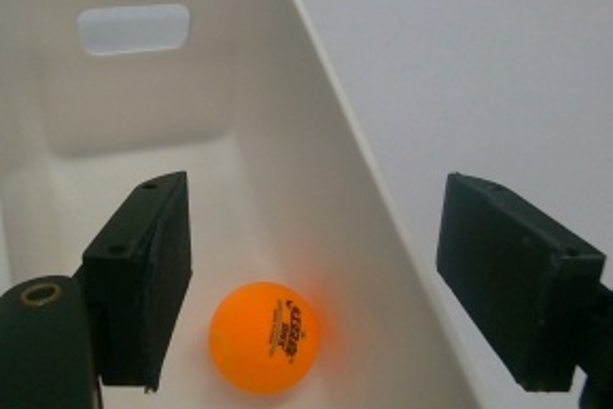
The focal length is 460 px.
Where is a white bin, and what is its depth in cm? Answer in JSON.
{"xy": [221, 107], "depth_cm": 21.5}
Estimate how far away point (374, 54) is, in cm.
29.1
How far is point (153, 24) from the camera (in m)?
0.26
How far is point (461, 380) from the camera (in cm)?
10.9
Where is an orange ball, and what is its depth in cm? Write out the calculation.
Location: (264, 329)
Edge pixels: (265, 282), (265, 393)
Span in the image = 393 − 282 = 111 px
Actual span ≈ 3.9 cm
Depth = focal length × actual span ÷ span in the image = 460 × 3.9 ÷ 111 = 16.2 cm
